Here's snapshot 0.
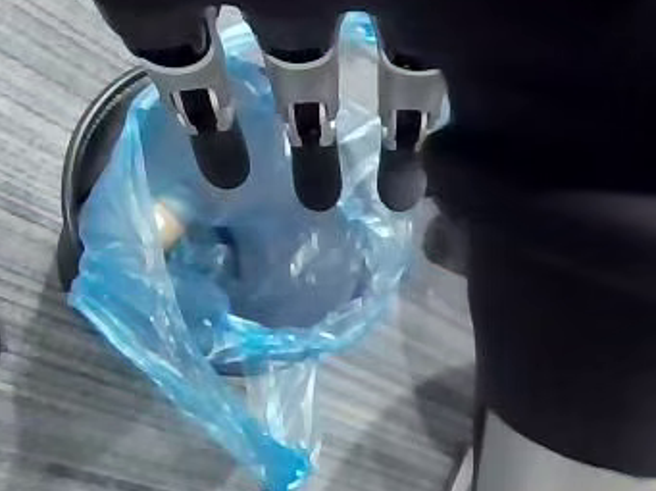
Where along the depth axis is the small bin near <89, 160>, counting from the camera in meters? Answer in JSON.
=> {"answer_m": 0.386}
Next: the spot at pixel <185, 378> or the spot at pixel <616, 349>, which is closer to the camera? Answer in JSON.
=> {"answer": "spot at pixel <616, 349>"}
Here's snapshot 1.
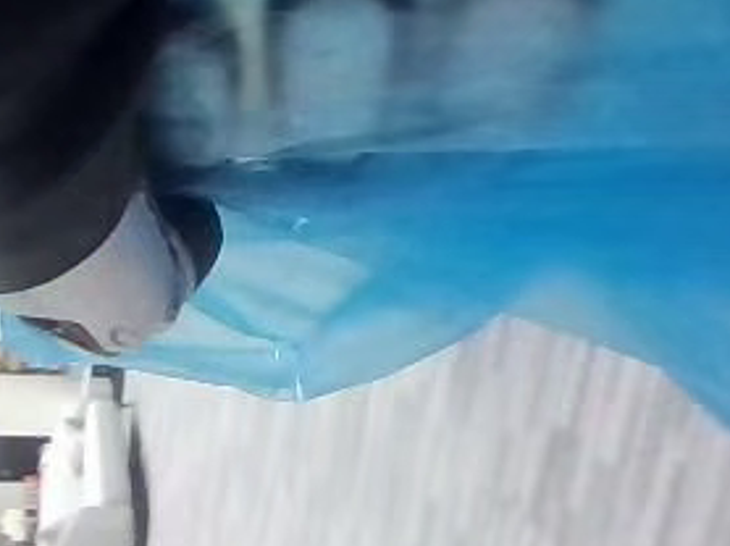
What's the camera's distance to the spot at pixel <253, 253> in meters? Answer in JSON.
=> {"answer_m": 0.133}
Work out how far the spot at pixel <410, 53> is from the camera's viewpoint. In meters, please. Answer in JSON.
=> {"answer_m": 0.093}
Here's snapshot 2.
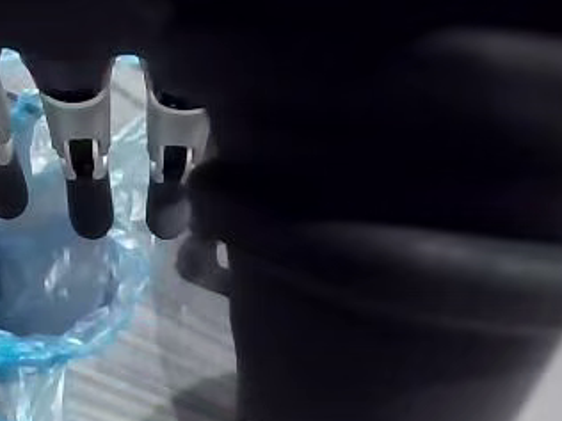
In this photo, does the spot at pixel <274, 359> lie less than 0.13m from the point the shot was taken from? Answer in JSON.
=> {"answer": true}
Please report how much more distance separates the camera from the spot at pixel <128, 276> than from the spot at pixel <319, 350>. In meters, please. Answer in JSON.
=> {"answer_m": 0.363}
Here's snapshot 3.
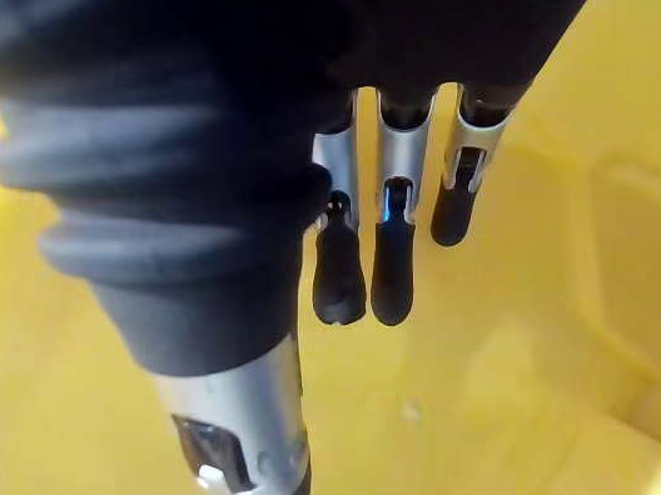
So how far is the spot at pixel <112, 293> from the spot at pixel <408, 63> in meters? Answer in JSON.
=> {"answer_m": 0.060}
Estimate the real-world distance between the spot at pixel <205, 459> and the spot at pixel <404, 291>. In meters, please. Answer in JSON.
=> {"answer_m": 0.077}
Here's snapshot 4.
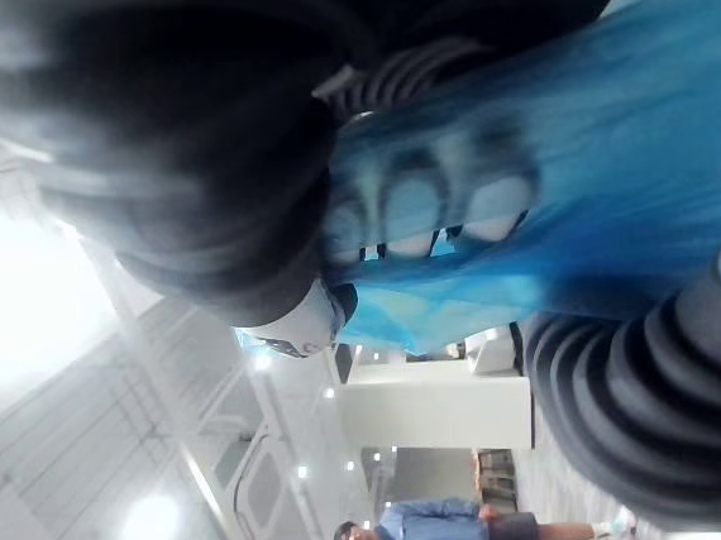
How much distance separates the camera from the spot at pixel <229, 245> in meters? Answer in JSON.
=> {"answer_m": 0.067}
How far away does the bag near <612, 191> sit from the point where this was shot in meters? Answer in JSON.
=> {"answer_m": 0.113}
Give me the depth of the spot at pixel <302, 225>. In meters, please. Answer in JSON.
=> {"answer_m": 0.077}
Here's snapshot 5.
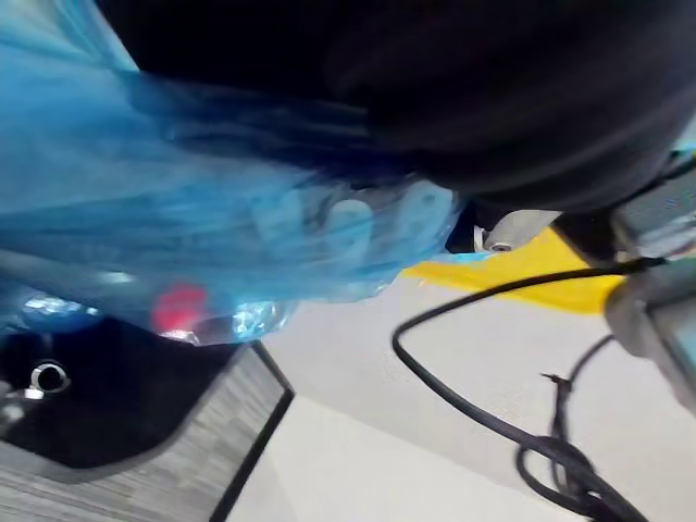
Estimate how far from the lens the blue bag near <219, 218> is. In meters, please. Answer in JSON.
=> {"answer_m": 0.078}
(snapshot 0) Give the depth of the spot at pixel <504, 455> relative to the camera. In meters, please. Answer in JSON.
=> {"answer_m": 0.076}
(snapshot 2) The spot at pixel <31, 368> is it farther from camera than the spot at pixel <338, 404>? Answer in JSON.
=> {"answer": true}
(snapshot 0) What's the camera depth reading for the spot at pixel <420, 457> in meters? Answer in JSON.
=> {"answer_m": 0.742}
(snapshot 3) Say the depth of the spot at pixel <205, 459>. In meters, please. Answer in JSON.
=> {"answer_m": 0.072}
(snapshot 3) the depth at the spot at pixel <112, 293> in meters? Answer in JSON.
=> {"answer_m": 0.056}
